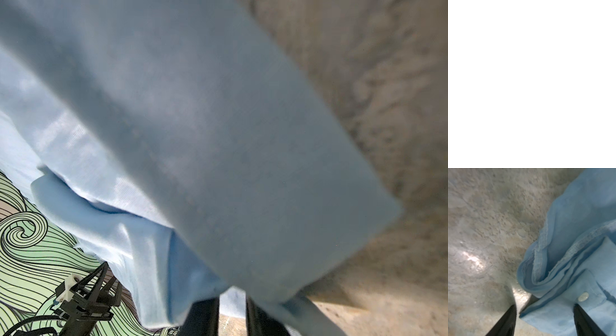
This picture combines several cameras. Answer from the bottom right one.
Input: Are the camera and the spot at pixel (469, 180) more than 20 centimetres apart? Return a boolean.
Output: False
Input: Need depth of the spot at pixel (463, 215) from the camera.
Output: It's about 7.2 centimetres away.
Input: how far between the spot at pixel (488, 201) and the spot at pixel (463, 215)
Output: roughly 1.9 centimetres
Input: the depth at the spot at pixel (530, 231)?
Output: Estimated at 7.9 centimetres.
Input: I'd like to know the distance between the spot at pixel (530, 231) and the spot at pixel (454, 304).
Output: roughly 8.7 centimetres
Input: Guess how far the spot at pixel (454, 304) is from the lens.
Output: Depth: 8.9 centimetres.
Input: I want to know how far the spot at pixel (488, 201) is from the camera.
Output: Maybe 7.1 centimetres.
